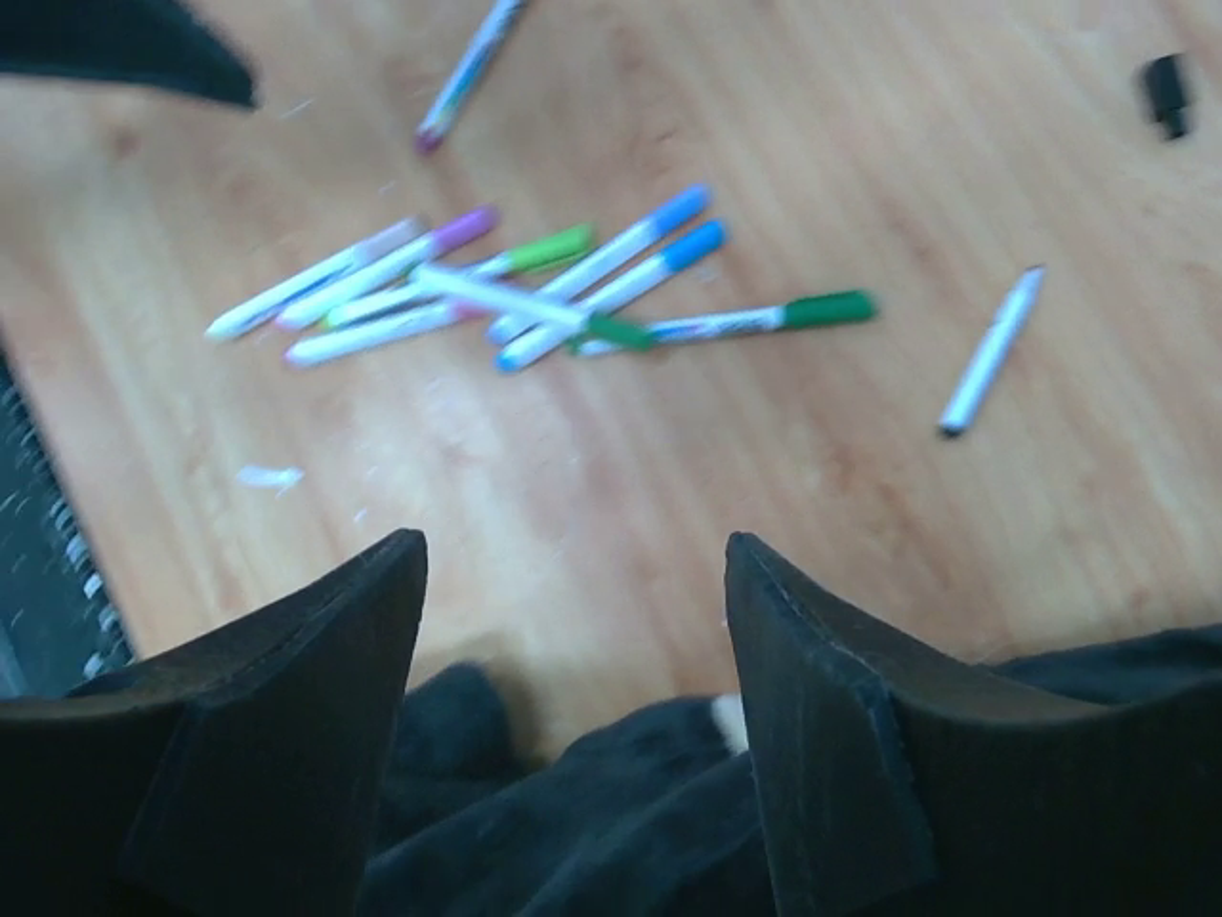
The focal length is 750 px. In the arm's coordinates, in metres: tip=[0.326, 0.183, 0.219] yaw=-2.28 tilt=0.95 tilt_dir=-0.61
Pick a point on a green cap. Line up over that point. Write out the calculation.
Green cap: at (537, 256)
Where the gripper would land: (650, 530)
Gap right in the image ≈ -0.053 m
Gap up in the image ≈ 0.131 m
Image right, in the arm's axes = (cos(yaw), sin(yaw)) = (cos(-2.28), sin(-2.28)) = (-0.651, -0.759)
Image up, in the arm's axes = (-sin(yaw), cos(yaw)) = (0.759, -0.651)
Move = gap right · image right + gap up · image up = -0.053 · (-0.651, -0.759) + 0.131 · (0.759, -0.651) = (0.134, -0.045) m
New position = tip + move = (0.326, 0.183) + (0.134, -0.045) = (0.460, 0.138) m
Length of the move = √(0.134² + (-0.045)²) = 0.141 m
Lined up before moving (within 0.02 m)? 0.141 ≥ 0.02, so no
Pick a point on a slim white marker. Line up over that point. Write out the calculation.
Slim white marker: at (1012, 316)
Where the gripper would land: (650, 530)
Gap right in the image ≈ 0.162 m
Gap up in the image ≈ 0.095 m
Image right, in the arm's axes = (cos(yaw), sin(yaw)) = (cos(-2.28), sin(-2.28)) = (-0.651, -0.759)
Image up, in the arm's axes = (-sin(yaw), cos(yaw)) = (0.759, -0.651)
Move = gap right · image right + gap up · image up = 0.162 · (-0.651, -0.759) + 0.095 · (0.759, -0.651) = (-0.033, -0.185) m
New position = tip + move = (0.326, 0.183) + (-0.033, -0.185) = (0.293, -0.002) m
Length of the move = √((-0.033)² + (-0.185)²) = 0.188 m
Lined up before moving (within 0.02 m)? 0.188 ≥ 0.02, so no
